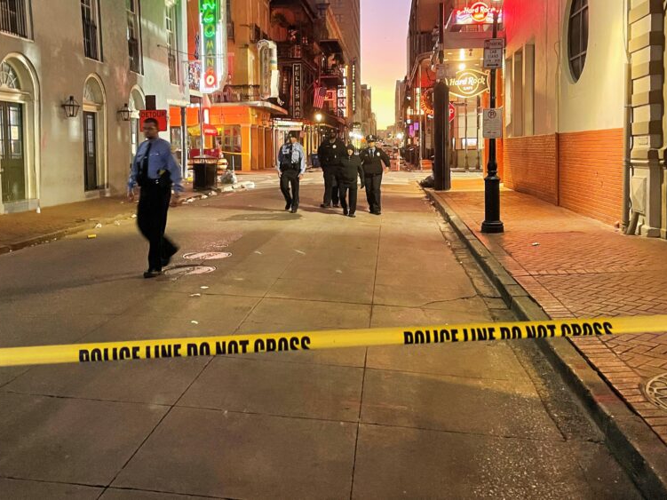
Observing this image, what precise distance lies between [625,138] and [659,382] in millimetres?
7889

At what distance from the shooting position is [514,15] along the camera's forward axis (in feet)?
75.7

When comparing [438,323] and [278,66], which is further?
[278,66]

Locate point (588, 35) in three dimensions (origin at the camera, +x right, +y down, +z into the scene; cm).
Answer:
(520, -438, 1481)

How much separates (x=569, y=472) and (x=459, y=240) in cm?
976

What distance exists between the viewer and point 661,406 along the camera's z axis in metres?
4.48

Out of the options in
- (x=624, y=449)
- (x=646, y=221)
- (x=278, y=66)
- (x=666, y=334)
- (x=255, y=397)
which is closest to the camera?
(x=624, y=449)

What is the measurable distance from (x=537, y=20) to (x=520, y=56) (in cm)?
344

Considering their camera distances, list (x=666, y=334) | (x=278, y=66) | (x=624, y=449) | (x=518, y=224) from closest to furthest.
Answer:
1. (x=624, y=449)
2. (x=666, y=334)
3. (x=518, y=224)
4. (x=278, y=66)

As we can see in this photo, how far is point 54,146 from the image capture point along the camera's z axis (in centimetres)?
1930

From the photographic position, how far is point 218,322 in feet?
22.7

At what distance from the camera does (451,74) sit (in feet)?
83.7

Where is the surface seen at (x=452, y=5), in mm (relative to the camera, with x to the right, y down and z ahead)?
(6424, -13186, 39147)

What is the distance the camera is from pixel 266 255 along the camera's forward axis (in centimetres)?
1126

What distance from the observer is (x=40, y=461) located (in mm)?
3944

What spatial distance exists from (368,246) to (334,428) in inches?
317

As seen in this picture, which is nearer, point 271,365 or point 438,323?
point 271,365

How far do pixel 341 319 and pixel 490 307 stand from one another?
1.84 meters

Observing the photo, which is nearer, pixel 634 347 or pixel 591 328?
pixel 591 328

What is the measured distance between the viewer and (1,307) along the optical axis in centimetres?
763

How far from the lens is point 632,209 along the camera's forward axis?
39.5ft

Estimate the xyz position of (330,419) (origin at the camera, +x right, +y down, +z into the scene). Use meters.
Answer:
(-0.02, 1.09, 4.66)

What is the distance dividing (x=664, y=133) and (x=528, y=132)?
34.3ft
